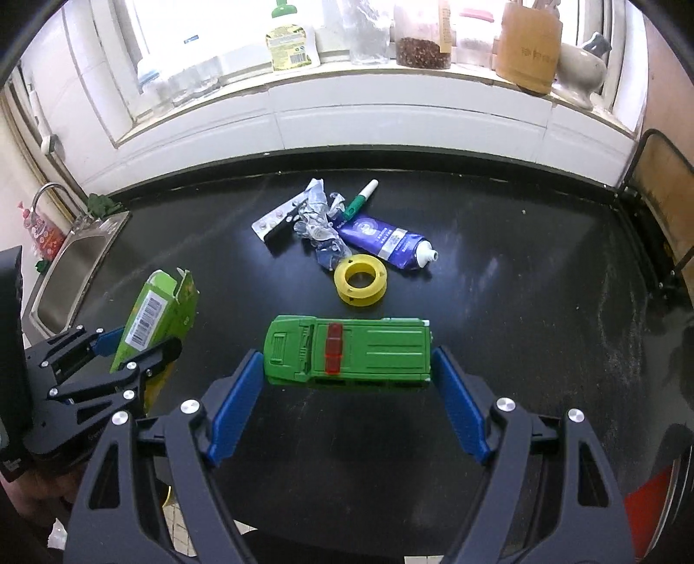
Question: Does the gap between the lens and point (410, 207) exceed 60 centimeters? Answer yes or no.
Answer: no

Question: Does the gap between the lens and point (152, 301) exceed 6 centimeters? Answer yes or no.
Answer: yes

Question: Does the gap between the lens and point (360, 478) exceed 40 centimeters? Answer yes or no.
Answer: no

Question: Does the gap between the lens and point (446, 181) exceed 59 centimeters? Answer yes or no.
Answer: no

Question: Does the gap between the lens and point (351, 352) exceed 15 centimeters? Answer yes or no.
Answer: no

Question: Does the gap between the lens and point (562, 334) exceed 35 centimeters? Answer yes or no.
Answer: no

